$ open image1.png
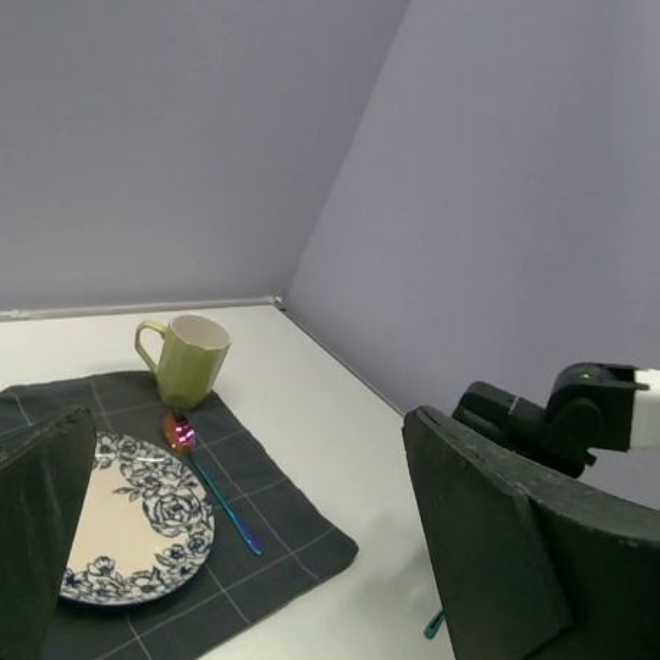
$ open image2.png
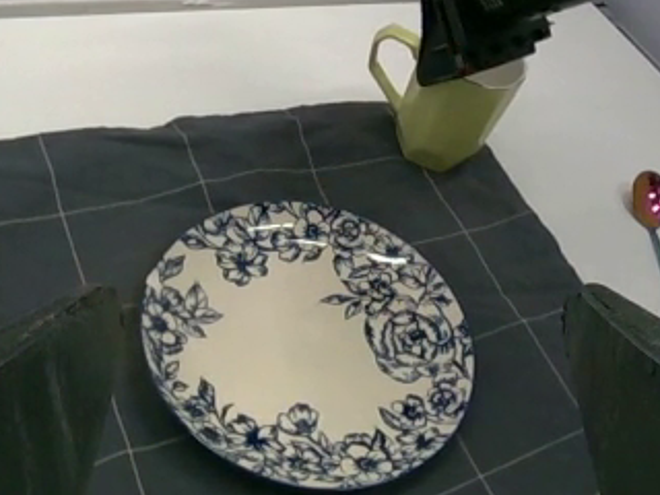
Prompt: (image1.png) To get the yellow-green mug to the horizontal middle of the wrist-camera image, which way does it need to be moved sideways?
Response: right

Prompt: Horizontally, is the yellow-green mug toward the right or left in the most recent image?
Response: right

